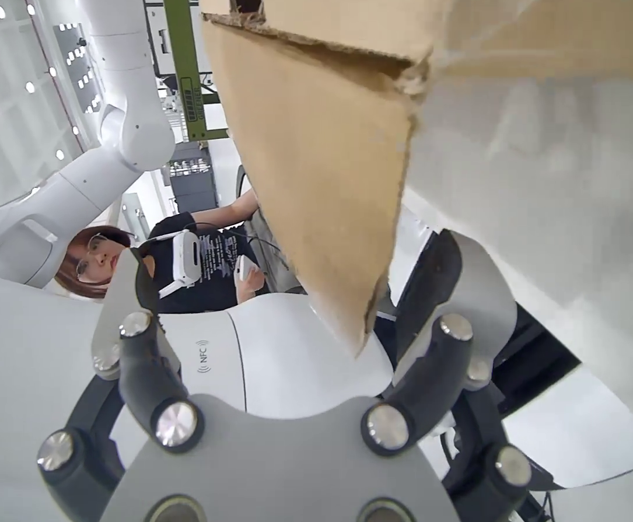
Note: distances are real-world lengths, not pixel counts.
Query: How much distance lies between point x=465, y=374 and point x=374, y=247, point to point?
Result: Approx. 4 centimeters
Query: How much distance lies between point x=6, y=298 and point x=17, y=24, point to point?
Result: Approx. 776 centimeters
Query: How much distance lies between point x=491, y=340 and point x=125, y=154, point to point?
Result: Approx. 52 centimeters
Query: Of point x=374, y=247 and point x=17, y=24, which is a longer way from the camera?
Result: Point x=17, y=24
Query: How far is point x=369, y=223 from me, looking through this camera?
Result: Approx. 8 centimeters
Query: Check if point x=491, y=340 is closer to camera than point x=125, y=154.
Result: Yes
